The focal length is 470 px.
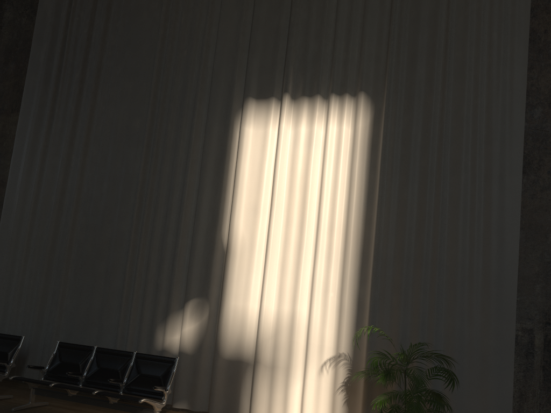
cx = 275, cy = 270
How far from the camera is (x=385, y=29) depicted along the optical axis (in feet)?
20.3

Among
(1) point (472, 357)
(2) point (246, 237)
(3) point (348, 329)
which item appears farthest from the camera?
(2) point (246, 237)

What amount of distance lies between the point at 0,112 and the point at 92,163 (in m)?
2.50

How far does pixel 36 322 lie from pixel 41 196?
80.5 inches

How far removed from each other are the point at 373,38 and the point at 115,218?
4.43m

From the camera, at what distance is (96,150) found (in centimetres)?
741

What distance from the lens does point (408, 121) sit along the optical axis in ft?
19.4

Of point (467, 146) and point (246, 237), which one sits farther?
point (246, 237)

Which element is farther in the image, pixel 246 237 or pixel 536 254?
pixel 246 237

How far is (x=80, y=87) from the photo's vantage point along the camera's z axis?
7.65 meters

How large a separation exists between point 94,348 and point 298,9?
5344mm

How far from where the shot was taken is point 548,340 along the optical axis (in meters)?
5.28

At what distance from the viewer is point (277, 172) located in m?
6.31

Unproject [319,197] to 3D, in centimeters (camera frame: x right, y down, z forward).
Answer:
(58, -96, 621)

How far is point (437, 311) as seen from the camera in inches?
217

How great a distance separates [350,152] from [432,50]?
1.61m

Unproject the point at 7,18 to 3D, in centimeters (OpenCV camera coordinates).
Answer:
(-489, -461, 863)

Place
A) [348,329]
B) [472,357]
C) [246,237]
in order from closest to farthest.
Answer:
[472,357], [348,329], [246,237]

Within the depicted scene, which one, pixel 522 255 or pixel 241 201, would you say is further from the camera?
pixel 241 201

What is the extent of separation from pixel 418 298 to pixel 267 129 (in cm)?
305

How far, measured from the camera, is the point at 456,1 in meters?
5.96

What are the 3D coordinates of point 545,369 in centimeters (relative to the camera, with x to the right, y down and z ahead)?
(300, 110, 525)

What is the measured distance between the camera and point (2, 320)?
7.55 metres
